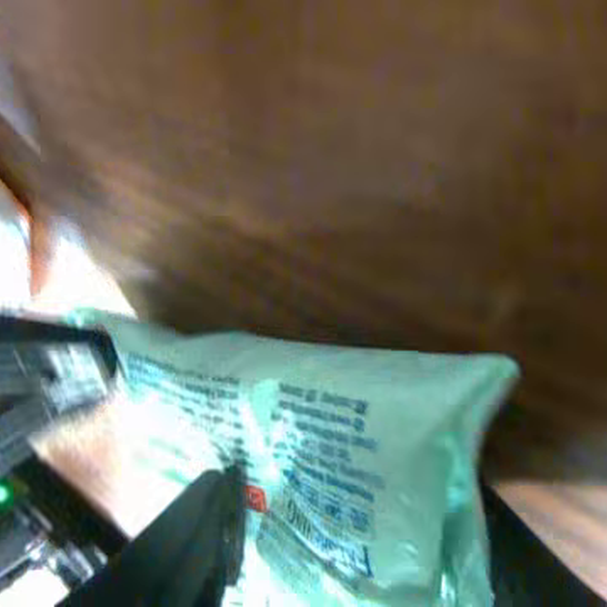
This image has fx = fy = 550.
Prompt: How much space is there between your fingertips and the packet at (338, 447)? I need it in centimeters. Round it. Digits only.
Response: 2

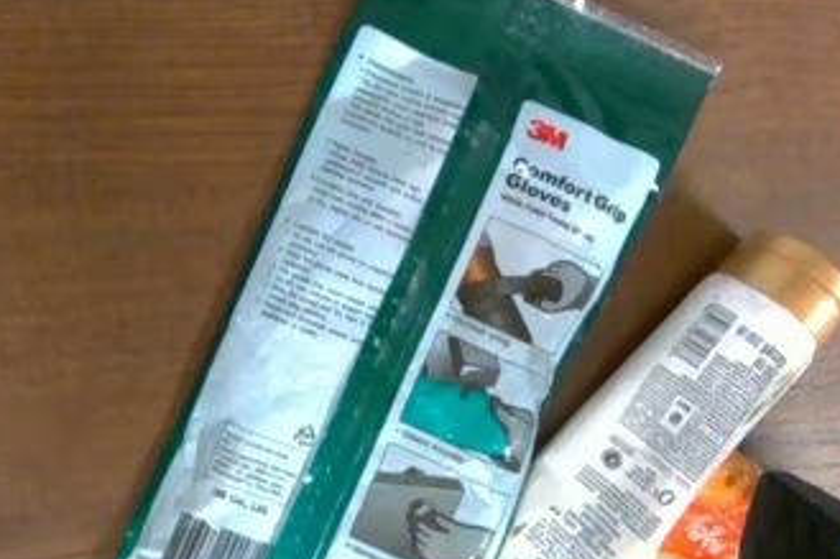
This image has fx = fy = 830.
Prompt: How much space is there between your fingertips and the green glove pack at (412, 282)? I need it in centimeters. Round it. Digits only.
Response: 22

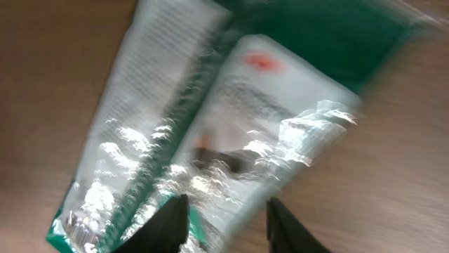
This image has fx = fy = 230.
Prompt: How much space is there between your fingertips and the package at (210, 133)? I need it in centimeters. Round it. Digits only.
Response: 7

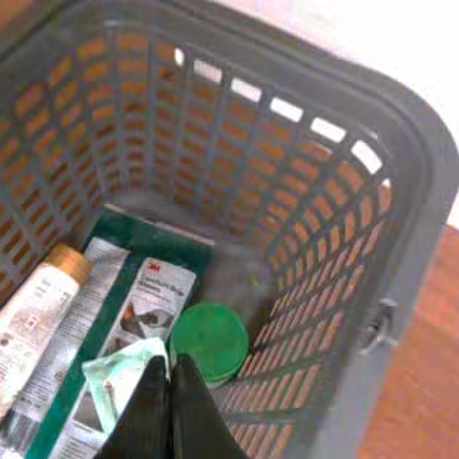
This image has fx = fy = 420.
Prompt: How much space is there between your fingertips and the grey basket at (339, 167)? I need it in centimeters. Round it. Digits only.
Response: 27

